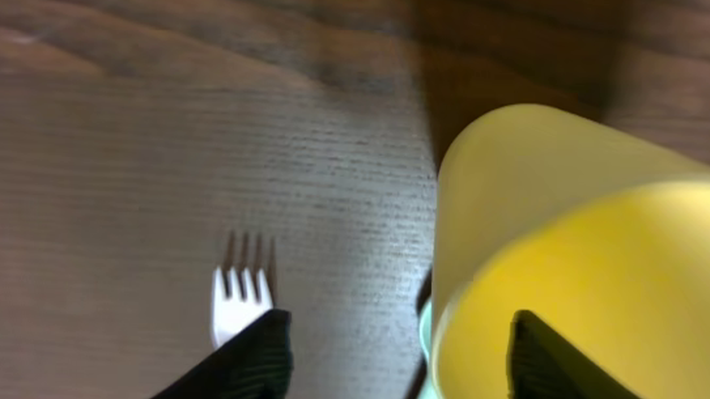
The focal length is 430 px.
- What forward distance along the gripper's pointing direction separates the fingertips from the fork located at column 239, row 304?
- Around 0.067 metres to go.
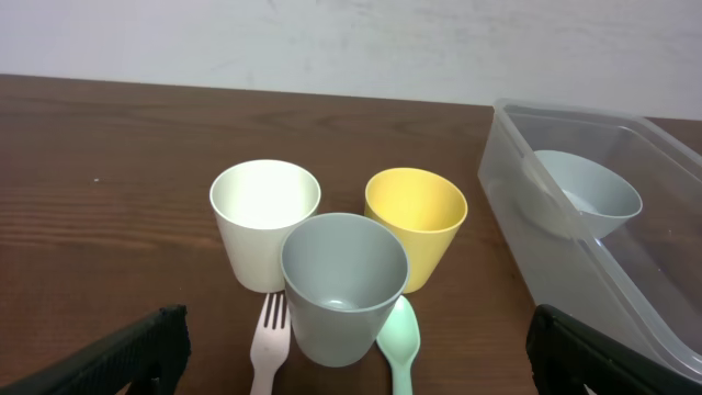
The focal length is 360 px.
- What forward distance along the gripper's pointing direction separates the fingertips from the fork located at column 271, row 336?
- Around 0.112 metres to go.
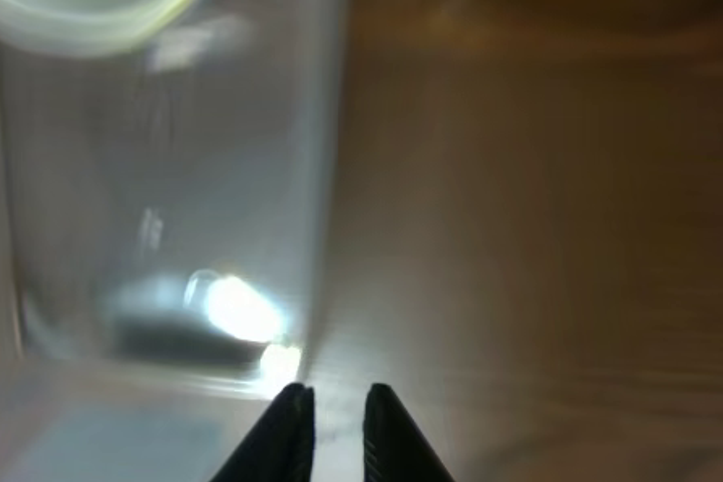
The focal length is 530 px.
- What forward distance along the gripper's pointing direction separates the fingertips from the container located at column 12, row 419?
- Around 0.158 metres to go.
